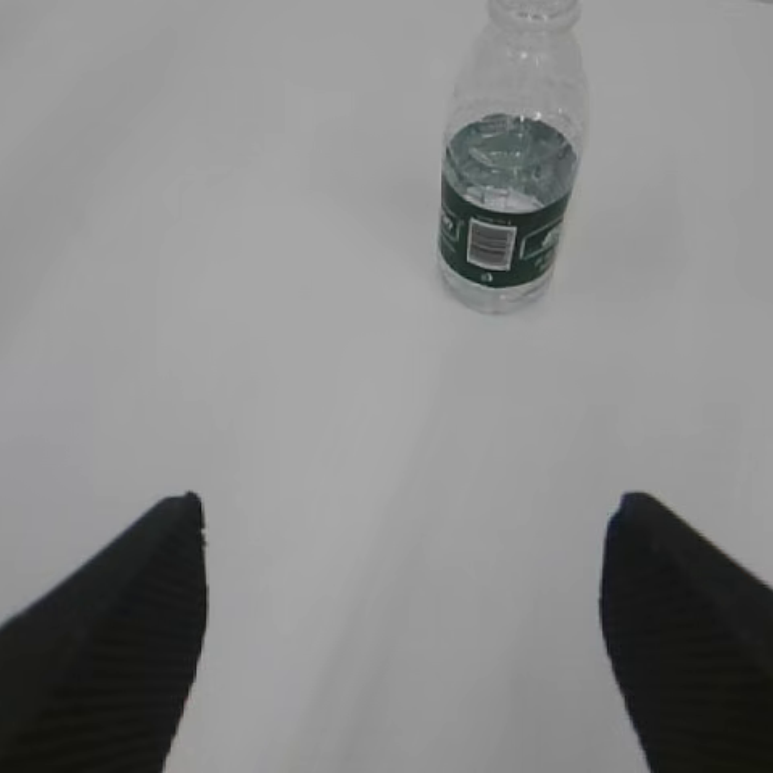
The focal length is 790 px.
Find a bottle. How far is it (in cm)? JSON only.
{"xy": [519, 113], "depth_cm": 31.1}
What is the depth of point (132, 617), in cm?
9.0
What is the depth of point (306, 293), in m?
0.416
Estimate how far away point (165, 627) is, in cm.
10.1
